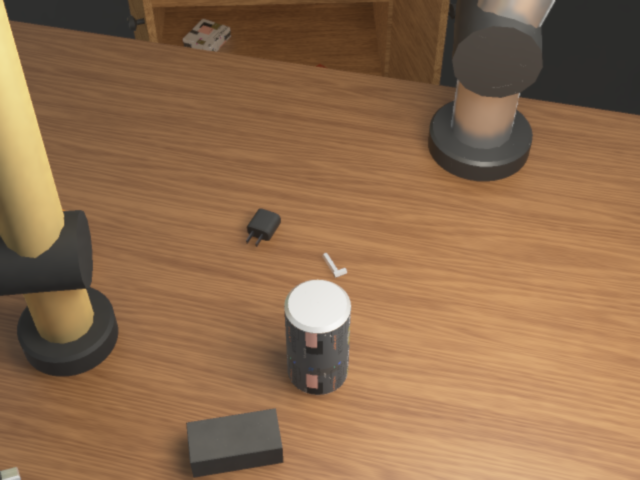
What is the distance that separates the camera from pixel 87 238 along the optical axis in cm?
93.6

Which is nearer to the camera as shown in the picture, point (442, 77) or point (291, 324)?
point (291, 324)

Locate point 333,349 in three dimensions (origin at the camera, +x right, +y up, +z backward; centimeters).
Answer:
(1.3, -10.9, -91.7)

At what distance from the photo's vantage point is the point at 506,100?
112.3cm

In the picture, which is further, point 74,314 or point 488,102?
point 488,102

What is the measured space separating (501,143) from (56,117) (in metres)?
0.607

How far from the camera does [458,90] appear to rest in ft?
3.767

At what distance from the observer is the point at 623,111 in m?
2.423

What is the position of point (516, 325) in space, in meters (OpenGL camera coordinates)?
(0.222, -0.097, -1.039)

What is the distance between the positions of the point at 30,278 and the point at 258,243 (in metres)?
0.305

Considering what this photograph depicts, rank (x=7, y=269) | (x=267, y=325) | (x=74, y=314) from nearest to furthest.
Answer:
(x=7, y=269)
(x=74, y=314)
(x=267, y=325)

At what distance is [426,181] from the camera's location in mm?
1189

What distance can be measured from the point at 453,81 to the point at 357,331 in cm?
159.9

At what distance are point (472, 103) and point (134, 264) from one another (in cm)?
45.6

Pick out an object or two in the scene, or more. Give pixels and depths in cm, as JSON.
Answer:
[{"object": "can", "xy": [317, 336], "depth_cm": 89.3}]

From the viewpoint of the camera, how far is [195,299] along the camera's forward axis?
1064 mm

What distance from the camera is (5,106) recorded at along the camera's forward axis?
759 millimetres

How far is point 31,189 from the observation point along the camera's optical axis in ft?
2.705
